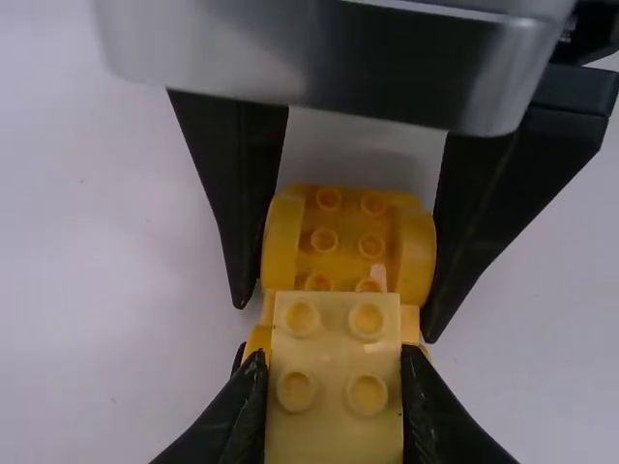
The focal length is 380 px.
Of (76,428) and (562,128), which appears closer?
(562,128)

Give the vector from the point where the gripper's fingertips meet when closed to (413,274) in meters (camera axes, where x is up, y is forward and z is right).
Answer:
(0.022, 0.024, 0.030)

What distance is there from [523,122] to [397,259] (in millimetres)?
56

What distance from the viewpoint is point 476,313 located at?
145 millimetres

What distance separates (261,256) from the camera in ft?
0.422

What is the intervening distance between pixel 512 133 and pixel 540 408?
10.2cm

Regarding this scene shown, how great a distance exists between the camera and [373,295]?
97 millimetres

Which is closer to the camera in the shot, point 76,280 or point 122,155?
point 76,280

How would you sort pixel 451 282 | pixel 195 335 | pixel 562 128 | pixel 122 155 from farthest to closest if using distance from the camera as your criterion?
pixel 122 155
pixel 195 335
pixel 451 282
pixel 562 128

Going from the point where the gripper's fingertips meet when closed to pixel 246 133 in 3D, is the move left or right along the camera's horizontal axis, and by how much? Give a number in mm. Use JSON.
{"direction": "left", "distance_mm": 19}

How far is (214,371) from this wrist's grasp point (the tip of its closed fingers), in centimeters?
5.5

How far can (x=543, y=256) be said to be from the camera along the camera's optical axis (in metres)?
0.155

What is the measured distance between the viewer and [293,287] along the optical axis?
4.95 inches

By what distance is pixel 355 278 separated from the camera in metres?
0.127

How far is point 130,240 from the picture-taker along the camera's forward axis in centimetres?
15.1

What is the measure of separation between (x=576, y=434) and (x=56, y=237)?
0.680 ft

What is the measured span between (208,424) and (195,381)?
0.078m

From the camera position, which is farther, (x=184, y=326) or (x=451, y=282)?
(x=184, y=326)

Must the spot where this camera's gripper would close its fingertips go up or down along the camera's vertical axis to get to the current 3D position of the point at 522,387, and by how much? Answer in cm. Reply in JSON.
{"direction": "down", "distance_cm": 2.0}

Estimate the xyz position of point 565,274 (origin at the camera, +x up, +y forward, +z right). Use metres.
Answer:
(-0.016, 0.152, 0.101)

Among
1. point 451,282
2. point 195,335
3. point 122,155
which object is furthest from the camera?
point 122,155

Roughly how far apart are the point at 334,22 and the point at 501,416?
136 mm

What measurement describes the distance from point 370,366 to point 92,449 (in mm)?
100

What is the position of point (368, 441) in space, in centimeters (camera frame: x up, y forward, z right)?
(-4.7, 8.6, 1.1)

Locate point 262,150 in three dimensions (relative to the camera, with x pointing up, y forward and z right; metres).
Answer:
(0.026, 0.115, -0.017)

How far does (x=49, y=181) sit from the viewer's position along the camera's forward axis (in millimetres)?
160

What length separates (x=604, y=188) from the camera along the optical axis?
0.169 meters
